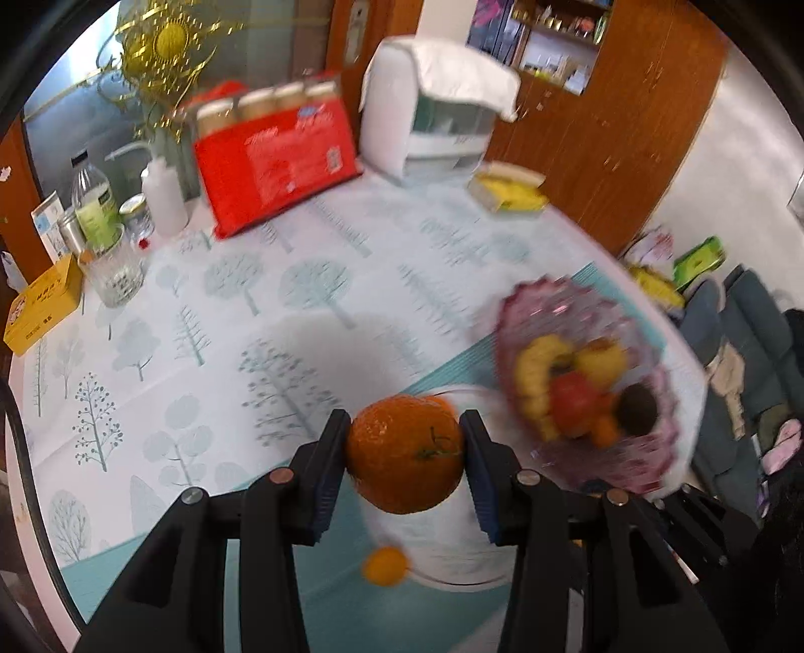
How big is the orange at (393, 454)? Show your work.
Actual size ≈ 3.9 cm
Edges: (345, 454), (463, 454)
Size in the image = 463 - 345 = 118 px
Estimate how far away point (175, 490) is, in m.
0.198
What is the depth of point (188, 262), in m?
0.350
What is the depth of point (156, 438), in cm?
21.9
